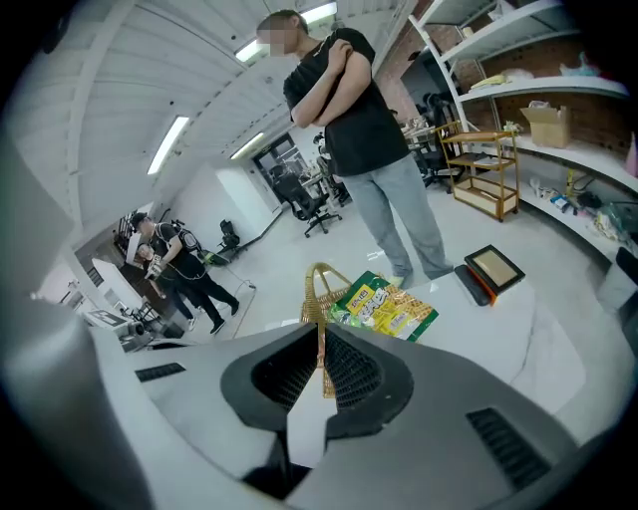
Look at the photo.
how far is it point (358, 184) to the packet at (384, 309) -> 0.59 metres
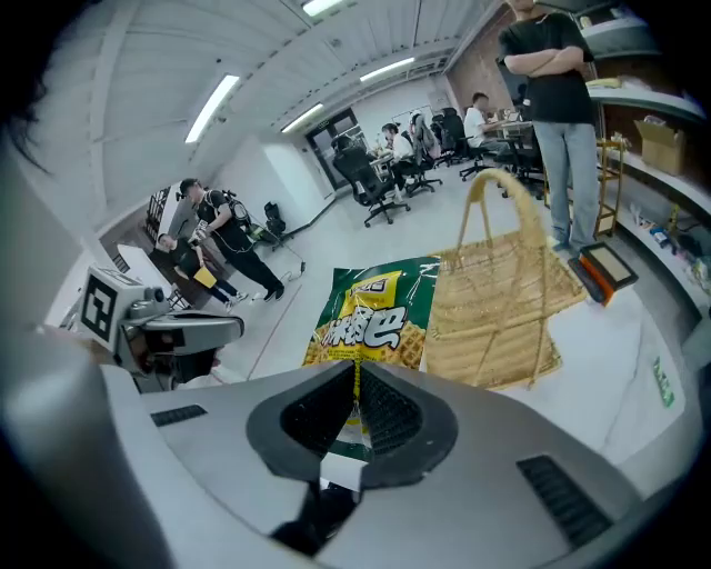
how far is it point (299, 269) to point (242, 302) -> 1.15 metres
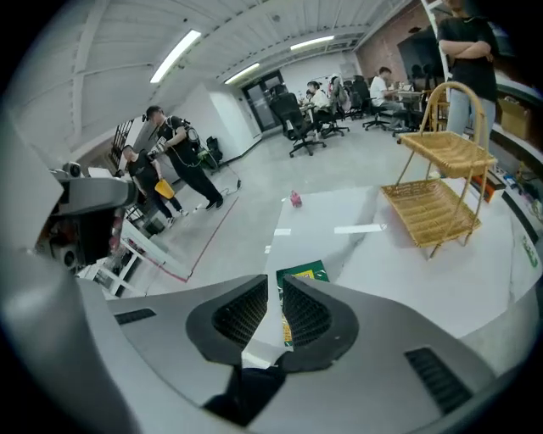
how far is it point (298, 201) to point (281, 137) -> 4.40 metres
